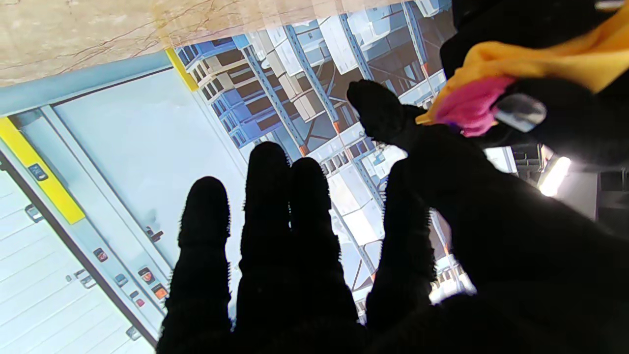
<question>How far is the spot at pixel 148,281 from where the picture was taken? Use meters.</question>
<answer>Close to 0.37 metres.</answer>
<question>Compute the norm of the vector from the spot at pixel 256,96 to the spot at pixel 228,165. Use meters.</question>
<answer>That's roughly 0.13 metres.</answer>
<question>Find the distance between the spot at pixel 228,165 and the camera. Use meters.</question>
<answer>That's 0.43 metres.</answer>
<question>Estimate the true distance between the spot at pixel 446,192 and the spot at pixel 347,81. Use meters.</question>
<answer>The distance is about 0.55 metres.</answer>
<question>how far past the spot at pixel 446,192 is the spot at pixel 164,257, depth-wise
Use meters.</question>
<answer>Around 0.31 metres deeper.</answer>
<question>Work out how far the spot at pixel 131,220 is from the camera's viewpoint. Use meters.</question>
<answer>Around 0.36 metres.</answer>
<question>Is the spot at pixel 347,81 in front of the spot at pixel 256,96, as seen from the camera? Return a boolean.</question>
<answer>False</answer>
